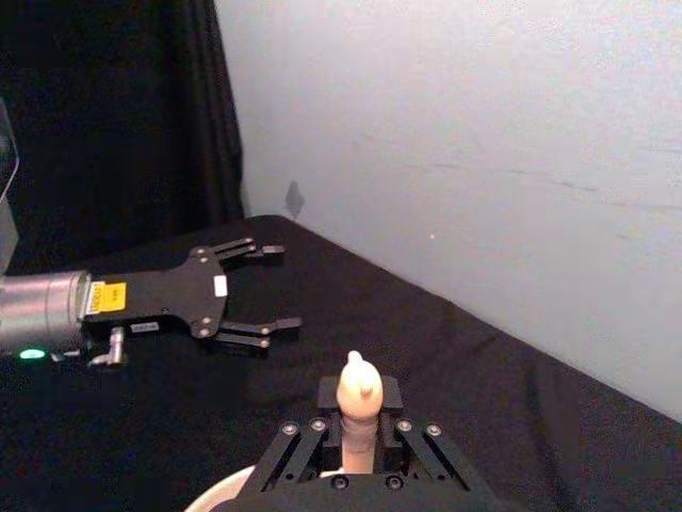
> What is the true 3D distance from the point at x=214, y=189 to the point at x=386, y=48?
1. 535 mm 2. 343 mm
1.
> Is the camera closer to the point at x=214, y=189 than to the point at x=119, y=76?
1. Yes 2. No
2.
> Tell me the distance from the viewpoint to the point at x=386, y=48.
1. 192 mm 2. 794 mm 3. 495 mm 4. 308 mm
3.
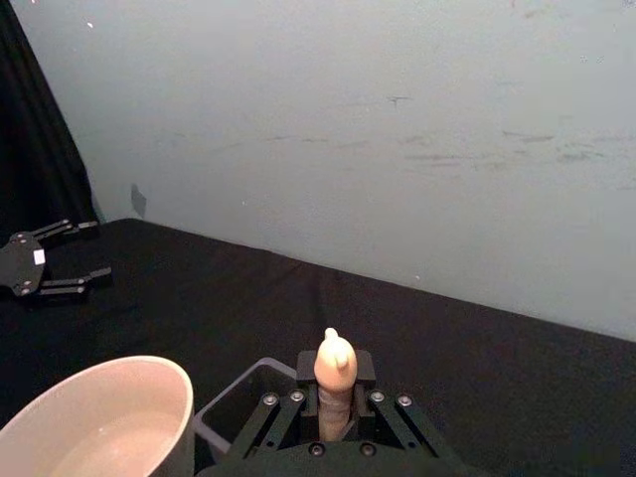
> What is the true 3D distance from the point at x=196, y=167 to the point at x=162, y=300?
1. 117 mm 2. 236 mm 3. 58 mm 4. 28 mm
2.
> Is the camera closer to the point at x=138, y=50 than to the point at x=604, y=252?
1. Yes 2. No
2.
> Tell me the distance from the viewpoint to the point at x=296, y=321.
1. 272 mm 2. 444 mm
2.
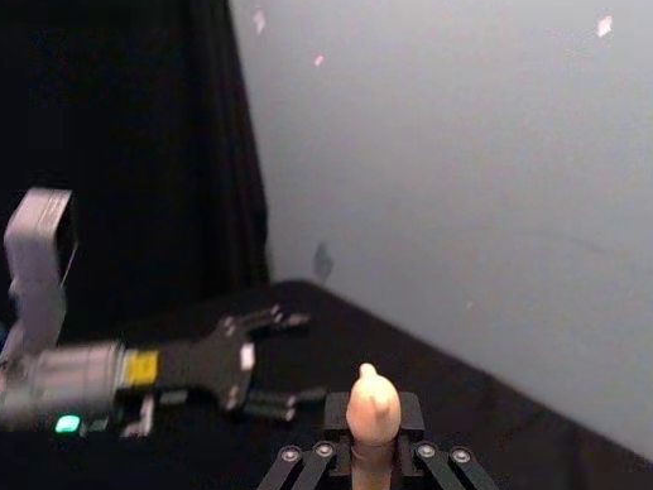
> What is the true 3D distance from the point at x=603, y=363 to the point at x=584, y=18?
1. 166 mm 2. 298 mm
2.
> Is the camera closer to the point at x=97, y=476 than to the point at x=250, y=217?
1. No 2. Yes
2.
> Tell me the distance from the viewpoint to the point at x=457, y=258.
1. 919 mm 2. 575 mm 3. 360 mm
2.
